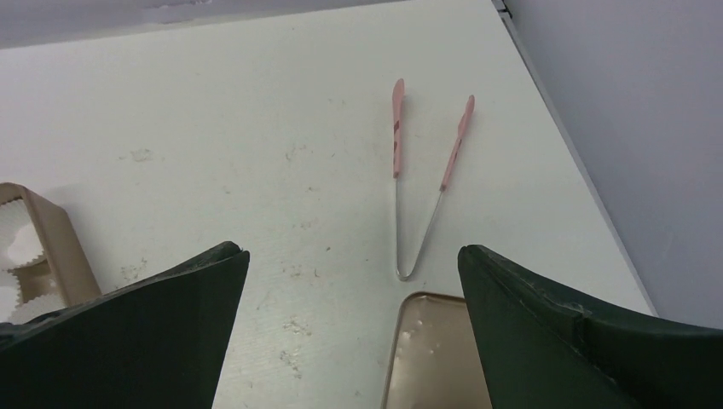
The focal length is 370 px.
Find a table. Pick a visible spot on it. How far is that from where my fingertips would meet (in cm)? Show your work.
Where the fingertips would meet: at (351, 249), depth ≈ 14.9 cm
Table: at (255, 128), depth ≈ 45.0 cm
Ahead = object depth − fingertip depth = 45.0 − 14.9 = 30.1 cm
Right of the fingertips ≈ -12.3 cm
Down from the fingertips ≈ -11.1 cm
Total distance = √(ahead² + right² + down²) = √(30.1² + (-12.3)² + (-11.1)²) = 34.4 cm
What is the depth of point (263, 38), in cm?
51.2
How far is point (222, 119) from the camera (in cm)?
45.4
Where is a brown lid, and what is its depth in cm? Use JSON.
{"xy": [430, 341], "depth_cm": 35.4}
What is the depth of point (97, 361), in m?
0.065
